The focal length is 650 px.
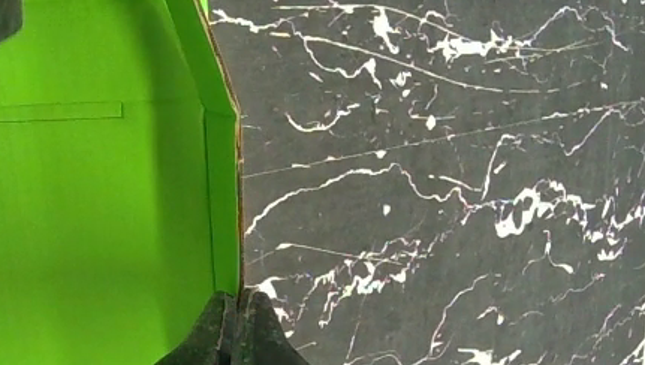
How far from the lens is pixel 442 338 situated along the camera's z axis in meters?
0.35

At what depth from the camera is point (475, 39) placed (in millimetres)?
334

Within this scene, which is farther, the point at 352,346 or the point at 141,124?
the point at 352,346

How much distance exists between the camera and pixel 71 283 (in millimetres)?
165

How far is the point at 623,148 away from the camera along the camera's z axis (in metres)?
0.46

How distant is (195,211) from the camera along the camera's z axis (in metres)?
0.16

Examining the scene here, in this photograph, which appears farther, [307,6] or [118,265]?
[307,6]

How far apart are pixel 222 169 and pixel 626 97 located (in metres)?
0.37

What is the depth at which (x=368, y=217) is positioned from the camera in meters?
0.30

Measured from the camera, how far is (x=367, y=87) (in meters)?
0.29

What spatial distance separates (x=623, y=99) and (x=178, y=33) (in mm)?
373

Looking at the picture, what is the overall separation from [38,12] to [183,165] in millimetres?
49

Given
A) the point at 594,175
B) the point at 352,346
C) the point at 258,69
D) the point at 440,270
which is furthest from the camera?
the point at 594,175

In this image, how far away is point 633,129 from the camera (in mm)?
459

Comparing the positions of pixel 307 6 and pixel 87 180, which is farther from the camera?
pixel 307 6

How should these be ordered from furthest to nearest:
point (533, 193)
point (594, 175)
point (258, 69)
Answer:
point (594, 175) > point (533, 193) > point (258, 69)

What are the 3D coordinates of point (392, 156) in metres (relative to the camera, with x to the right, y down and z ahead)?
(0.032, -0.012, 0.305)

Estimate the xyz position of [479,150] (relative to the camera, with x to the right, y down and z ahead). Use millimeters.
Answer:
(81, -16, 349)

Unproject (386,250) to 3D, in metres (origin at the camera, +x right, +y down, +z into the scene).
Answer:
(0.030, 0.033, 0.310)

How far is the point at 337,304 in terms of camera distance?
0.964ft

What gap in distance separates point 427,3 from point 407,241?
0.11 m
